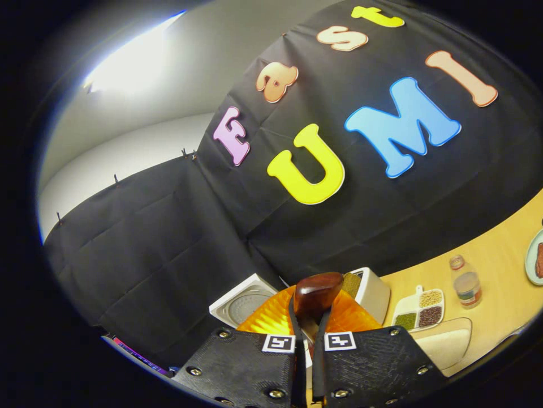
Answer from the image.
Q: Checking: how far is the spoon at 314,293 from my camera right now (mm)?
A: Approximately 84 millimeters
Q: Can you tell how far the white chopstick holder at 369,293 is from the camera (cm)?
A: Approximately 39.7 centimeters
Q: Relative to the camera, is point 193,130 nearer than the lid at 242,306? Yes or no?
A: No
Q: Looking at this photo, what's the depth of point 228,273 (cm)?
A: Approximately 103.0 centimeters
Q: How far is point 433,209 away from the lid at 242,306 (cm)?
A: Approximately 74.6 centimeters
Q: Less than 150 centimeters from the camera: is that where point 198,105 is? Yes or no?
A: No
